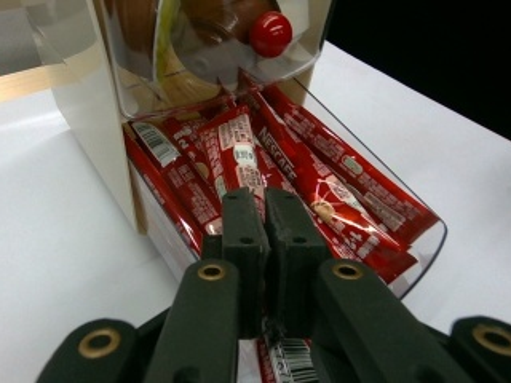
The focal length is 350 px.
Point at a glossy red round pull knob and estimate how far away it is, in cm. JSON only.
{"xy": [270, 35], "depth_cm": 13.6}
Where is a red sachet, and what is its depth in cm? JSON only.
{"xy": [395, 208], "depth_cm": 18.7}
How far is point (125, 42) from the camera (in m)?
0.13
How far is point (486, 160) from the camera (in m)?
0.32
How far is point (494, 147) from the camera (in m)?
0.33
